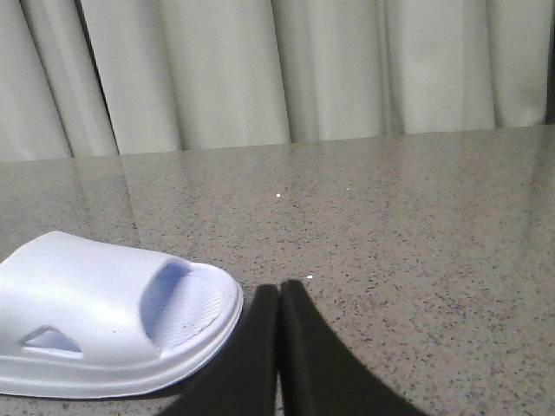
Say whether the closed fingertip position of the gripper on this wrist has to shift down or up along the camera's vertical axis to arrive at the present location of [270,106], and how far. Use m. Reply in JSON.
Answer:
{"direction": "up", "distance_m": 0.167}

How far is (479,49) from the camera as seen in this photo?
1.922ft

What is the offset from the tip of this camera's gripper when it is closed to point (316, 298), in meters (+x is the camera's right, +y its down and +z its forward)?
(0.023, 0.032, 0.156)

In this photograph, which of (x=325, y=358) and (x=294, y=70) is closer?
(x=325, y=358)

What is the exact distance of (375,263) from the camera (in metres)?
0.306

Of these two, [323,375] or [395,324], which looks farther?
[395,324]

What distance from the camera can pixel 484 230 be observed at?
33.8 centimetres

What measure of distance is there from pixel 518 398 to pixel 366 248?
5.93 inches

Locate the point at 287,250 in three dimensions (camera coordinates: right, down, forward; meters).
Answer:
(0.005, 0.041, 0.334)

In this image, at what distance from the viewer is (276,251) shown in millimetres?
334

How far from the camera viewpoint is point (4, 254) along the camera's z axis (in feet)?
1.222

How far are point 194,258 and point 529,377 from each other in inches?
9.11

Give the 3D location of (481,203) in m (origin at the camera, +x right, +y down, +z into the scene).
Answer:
(0.181, 0.004, 0.385)

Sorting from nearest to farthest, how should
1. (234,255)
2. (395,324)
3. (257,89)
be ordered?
(395,324) < (234,255) < (257,89)

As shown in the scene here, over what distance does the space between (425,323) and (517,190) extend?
0.748 ft

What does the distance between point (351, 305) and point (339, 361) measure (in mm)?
195

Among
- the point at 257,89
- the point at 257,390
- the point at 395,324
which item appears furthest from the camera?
the point at 257,89

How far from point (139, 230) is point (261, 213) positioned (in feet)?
0.374

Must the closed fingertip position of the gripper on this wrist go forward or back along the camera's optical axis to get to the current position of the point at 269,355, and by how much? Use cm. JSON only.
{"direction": "back", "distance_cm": 3.9}

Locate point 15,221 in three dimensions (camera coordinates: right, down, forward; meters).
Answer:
(-0.274, 0.023, 0.441)

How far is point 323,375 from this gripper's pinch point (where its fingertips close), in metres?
0.047

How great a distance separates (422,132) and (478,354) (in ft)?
1.502

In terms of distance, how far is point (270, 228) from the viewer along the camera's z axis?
1.228 ft

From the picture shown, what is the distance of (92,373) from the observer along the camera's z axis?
20.6cm

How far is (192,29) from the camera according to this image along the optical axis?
1.981 ft

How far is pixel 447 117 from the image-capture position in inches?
24.25
